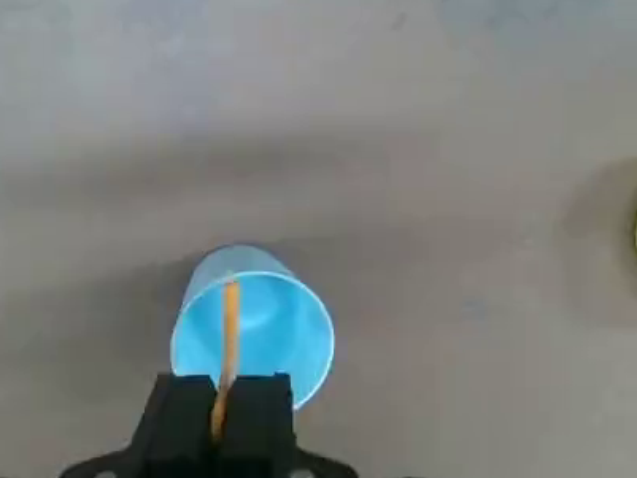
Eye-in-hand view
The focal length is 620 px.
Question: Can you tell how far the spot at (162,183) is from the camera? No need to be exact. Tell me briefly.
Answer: It's roughly 0.33 meters from the lens.

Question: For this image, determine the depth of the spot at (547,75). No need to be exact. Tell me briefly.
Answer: 0.37 meters from the camera.

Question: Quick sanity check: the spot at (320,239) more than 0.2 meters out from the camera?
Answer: Yes

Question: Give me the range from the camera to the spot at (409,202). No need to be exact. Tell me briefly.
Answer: 0.37 meters from the camera.

